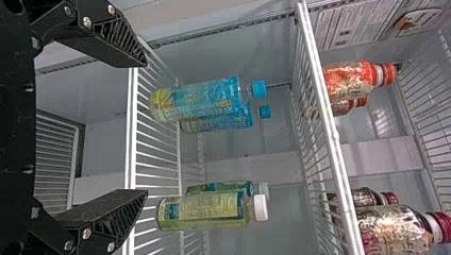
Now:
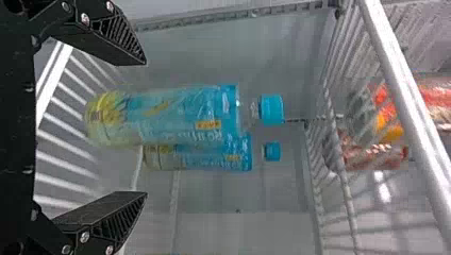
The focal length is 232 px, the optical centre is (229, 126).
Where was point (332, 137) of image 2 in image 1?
[302, 97]
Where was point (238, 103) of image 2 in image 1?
[239, 88]
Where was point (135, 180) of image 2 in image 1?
[178, 141]
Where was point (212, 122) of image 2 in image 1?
[225, 102]
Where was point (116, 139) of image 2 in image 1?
[170, 118]
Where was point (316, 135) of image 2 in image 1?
[296, 95]
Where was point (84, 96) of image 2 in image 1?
[147, 95]
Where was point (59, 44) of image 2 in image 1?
[130, 67]
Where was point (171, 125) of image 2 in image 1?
[202, 106]
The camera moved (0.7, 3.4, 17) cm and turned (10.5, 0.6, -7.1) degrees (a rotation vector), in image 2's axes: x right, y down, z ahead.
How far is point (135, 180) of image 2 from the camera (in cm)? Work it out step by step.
Match in image 1: (178, 141)
Lens distortion: small
With the camera's turn undone = (178, 141) rotated by (-10.5, -0.6, 7.1) degrees = (170, 178)
Shift in x = 170 − 135 = 35 px
Pixels from centre = 170 − 229 = -59 px
Depth = (focal length × move right − pixels from centre × move ahead) ÷ shift = (232 × 0.7 − (-59) × 17) ÷ 35 = (162.4 − (-1003)) ÷ 35 = 1165.4 ÷ 35 = 33.3 cm
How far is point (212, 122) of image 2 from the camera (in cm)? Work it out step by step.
Match in image 1: (225, 102)
Lens distortion: small
With the camera's turn undone = (225, 102) rotated by (-10.5, -0.6, 7.1) degrees = (223, 144)
Shift in y = 144 − 122 = 22 px
Pixels from centre = 144 − 126 = 18 px
Depth = (focal length × move down − pixels from centre × move ahead) ÷ shift = (232 × 3.4 − 18 × 17) ÷ 22 = (788.8 − 306) ÷ 22 = 482.8 ÷ 22 = 21.9 cm
